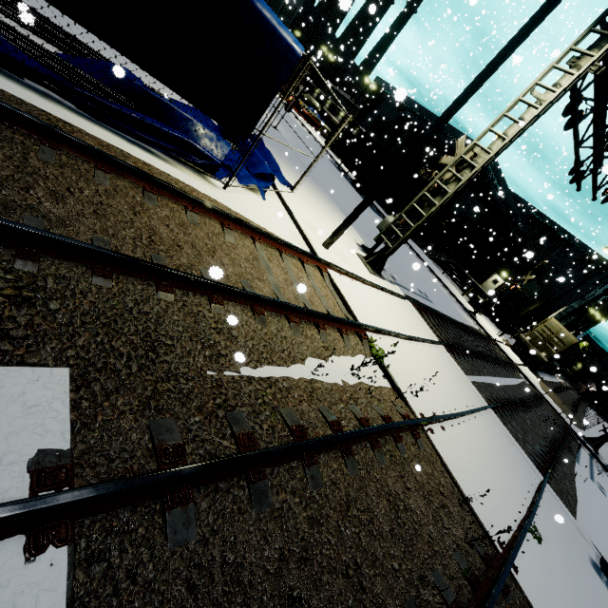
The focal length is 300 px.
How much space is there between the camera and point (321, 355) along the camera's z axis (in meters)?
5.13

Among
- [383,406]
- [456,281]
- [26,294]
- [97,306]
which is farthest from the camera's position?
[456,281]

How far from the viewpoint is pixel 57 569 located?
1.61 metres

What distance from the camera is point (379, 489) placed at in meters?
3.76

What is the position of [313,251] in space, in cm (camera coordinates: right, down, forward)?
(25, -146, 839)

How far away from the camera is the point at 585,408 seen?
43.4 meters

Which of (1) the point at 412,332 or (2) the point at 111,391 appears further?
(1) the point at 412,332

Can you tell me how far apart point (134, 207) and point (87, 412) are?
2998 mm

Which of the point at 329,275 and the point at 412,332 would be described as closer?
the point at 329,275

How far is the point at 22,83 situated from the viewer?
464 cm

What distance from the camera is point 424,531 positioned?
12.5 feet

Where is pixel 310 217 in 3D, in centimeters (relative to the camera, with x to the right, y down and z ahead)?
(21, -296, 1036)

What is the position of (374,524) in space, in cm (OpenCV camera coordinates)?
(78, 242, 334)

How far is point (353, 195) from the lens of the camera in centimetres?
2738

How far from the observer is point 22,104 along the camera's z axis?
4176 millimetres

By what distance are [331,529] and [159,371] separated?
7.37 feet

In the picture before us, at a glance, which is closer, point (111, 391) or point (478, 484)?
point (111, 391)

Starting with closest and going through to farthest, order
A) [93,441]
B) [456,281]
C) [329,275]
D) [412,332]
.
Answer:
[93,441], [329,275], [412,332], [456,281]

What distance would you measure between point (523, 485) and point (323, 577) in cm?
686

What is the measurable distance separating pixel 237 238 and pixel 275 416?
3544 millimetres

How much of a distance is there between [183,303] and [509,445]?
9336 mm

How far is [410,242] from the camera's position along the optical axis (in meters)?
31.0

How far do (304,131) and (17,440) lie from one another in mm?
43558
